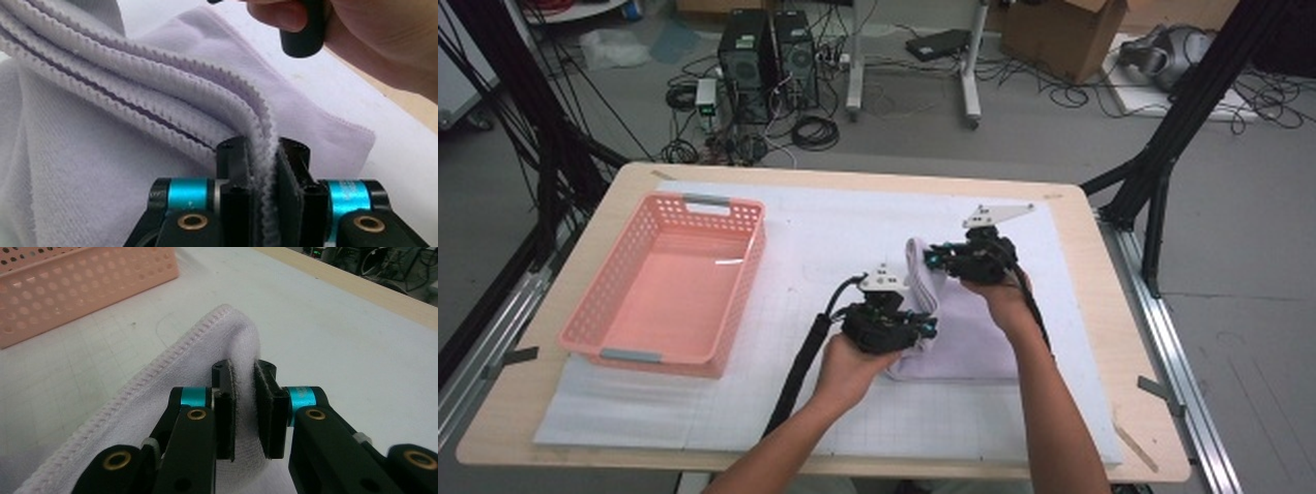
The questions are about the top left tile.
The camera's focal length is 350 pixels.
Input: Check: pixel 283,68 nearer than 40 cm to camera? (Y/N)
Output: Y.
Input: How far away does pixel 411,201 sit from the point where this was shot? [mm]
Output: About 258 mm.
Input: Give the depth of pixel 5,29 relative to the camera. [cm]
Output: About 12 cm.
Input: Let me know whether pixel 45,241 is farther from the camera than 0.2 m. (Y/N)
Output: N.
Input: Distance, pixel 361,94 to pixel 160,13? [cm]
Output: About 20 cm.
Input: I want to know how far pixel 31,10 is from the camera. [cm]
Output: About 11 cm.
